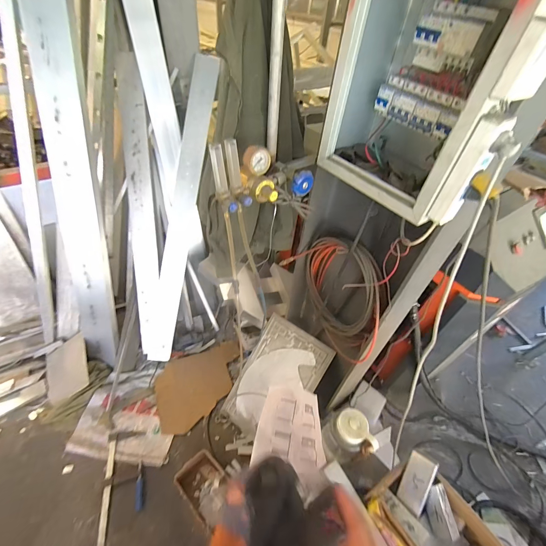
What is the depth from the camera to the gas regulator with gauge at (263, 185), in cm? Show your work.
Opposite edges: (213, 178), (313, 178)
True span across the line of sight ~ 22.1 cm
Apparent span = 313 - 213 = 100 px
Focal length ~ 280 px
Depth = focal length * true span / apparent span = 280 * 22.1 / 100 = 61.9 cm
